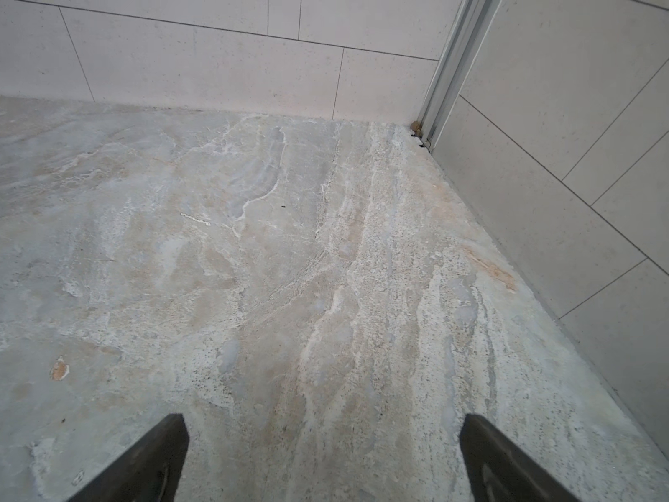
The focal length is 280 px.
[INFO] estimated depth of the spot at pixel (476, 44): 39.0cm.
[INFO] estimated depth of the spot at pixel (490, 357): 20.1cm.
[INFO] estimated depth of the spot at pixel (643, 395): 20.0cm.
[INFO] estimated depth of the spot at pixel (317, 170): 31.5cm.
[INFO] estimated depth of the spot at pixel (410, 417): 16.2cm.
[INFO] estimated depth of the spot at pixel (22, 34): 29.8cm.
